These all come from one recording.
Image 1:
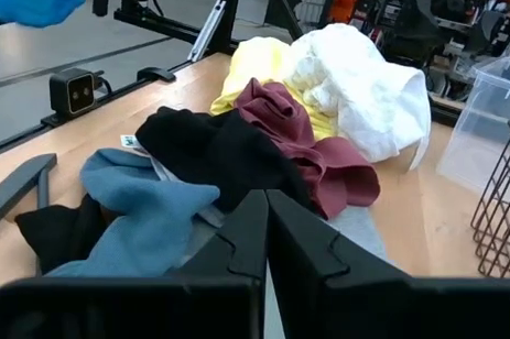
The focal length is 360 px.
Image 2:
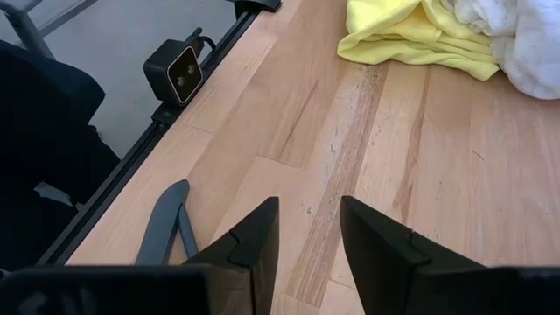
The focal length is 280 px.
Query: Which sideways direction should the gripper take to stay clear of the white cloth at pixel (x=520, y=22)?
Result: left
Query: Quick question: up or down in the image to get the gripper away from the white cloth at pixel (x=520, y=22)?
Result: down
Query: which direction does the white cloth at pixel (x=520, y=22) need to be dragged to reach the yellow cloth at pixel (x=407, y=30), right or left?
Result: left
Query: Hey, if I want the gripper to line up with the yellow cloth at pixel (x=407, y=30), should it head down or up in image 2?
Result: up
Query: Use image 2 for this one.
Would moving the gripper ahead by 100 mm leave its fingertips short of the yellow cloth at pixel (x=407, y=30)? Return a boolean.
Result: true
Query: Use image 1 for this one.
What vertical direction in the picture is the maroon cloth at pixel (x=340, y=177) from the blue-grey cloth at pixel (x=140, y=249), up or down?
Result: up
